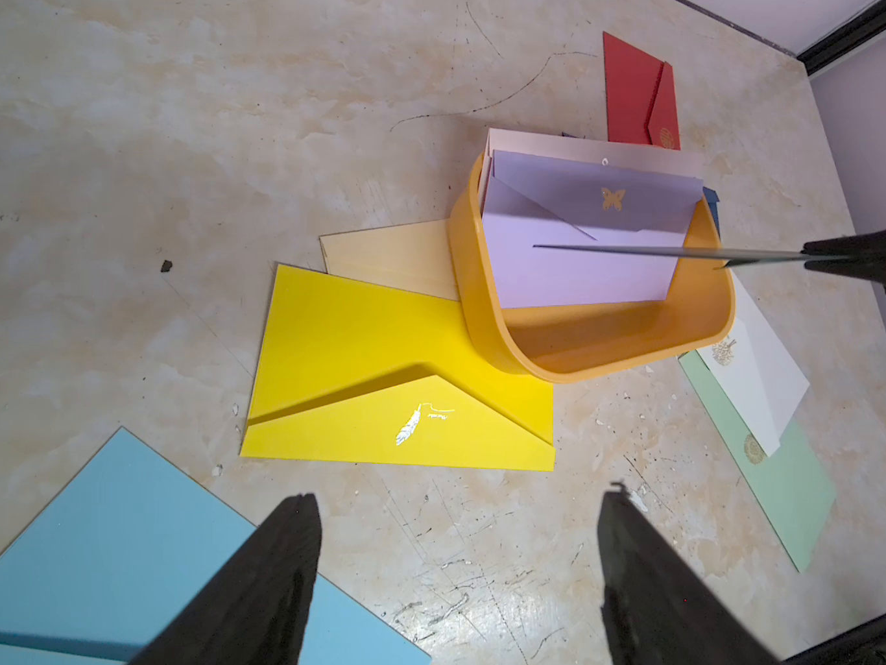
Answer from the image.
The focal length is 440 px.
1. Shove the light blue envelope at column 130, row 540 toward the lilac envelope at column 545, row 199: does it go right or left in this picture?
Right.
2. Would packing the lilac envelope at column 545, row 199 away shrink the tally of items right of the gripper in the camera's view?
Yes.
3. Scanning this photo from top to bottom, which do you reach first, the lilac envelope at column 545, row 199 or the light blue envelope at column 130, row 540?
The lilac envelope.
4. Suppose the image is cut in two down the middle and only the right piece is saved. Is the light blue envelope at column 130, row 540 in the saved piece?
No.
